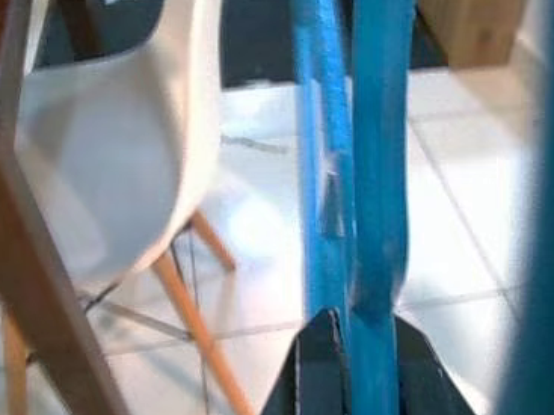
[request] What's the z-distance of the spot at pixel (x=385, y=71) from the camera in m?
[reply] 0.071m
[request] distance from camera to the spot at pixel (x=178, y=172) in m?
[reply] 0.698m
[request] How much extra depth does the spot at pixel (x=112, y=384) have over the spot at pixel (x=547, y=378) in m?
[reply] 0.564m
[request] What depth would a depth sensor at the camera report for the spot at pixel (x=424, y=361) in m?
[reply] 0.078m
